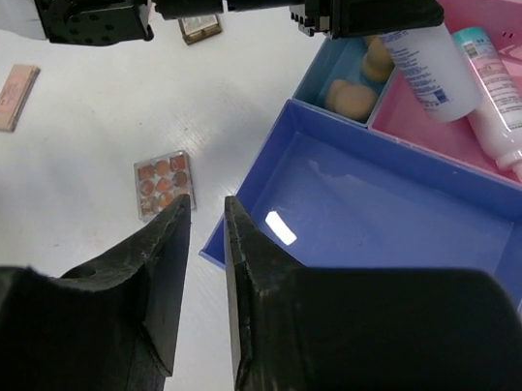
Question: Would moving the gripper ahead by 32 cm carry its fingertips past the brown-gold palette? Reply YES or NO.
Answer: YES

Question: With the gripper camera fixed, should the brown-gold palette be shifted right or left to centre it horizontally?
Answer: right

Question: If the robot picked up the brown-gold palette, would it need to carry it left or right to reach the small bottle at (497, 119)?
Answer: right

